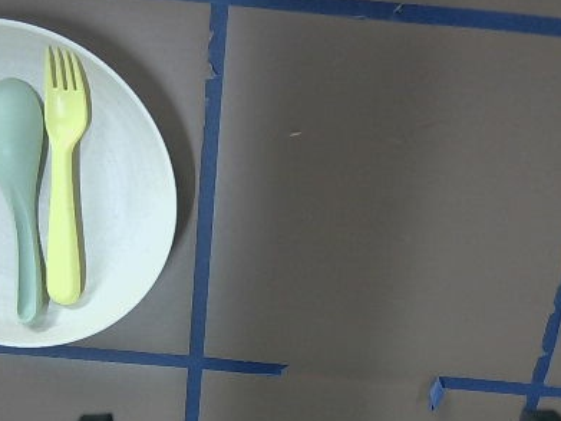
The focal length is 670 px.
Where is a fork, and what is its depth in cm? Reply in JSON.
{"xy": [65, 88], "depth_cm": 38.3}
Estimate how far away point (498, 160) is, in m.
0.407
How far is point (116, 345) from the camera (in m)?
0.457
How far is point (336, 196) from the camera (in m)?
0.416
